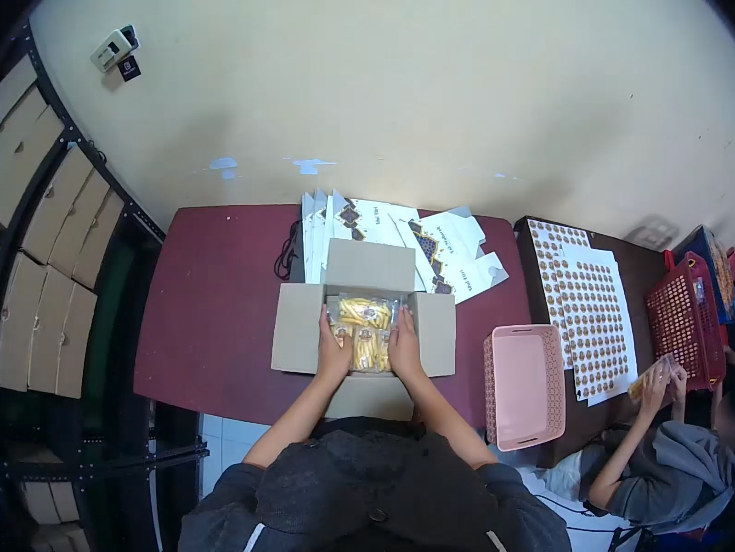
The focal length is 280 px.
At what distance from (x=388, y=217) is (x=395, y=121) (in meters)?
0.287

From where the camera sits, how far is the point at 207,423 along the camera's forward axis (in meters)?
1.169

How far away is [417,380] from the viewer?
1.658 ft

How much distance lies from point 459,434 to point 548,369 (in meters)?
0.438

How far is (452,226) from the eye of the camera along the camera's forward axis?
2.709ft

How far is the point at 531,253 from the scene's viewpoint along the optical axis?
79.4cm

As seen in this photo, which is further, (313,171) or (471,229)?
(471,229)

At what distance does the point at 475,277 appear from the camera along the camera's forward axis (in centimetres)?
77.7

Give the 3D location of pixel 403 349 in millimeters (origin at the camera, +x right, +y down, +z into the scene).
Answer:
(72, 149, 551)

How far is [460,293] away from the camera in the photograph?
760 millimetres

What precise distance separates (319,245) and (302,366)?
1.122ft

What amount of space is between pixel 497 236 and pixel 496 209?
0.297 ft

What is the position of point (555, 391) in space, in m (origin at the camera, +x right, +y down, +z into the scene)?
(0.523, 0.321, 0.610)

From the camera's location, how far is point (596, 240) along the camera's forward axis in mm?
852

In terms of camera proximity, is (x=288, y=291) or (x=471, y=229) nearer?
(x=288, y=291)

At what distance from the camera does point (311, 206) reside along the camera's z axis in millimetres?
804

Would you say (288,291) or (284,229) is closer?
(288,291)

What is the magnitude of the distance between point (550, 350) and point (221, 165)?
1.077 metres

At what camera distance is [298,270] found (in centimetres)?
72.8

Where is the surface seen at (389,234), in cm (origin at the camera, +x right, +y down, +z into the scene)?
(6.3, -11.7, 78.8)

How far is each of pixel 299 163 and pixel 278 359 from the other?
0.499 metres
